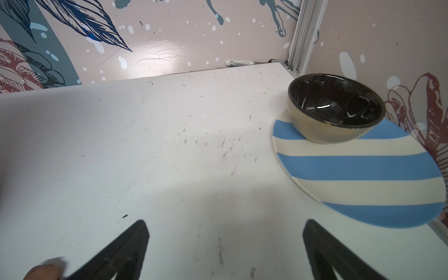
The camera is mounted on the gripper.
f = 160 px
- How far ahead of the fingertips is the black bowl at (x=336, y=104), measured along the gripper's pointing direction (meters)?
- 0.166 meters.
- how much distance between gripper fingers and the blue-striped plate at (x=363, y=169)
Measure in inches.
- 8.2 inches.
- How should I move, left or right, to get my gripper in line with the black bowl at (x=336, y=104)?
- Right.
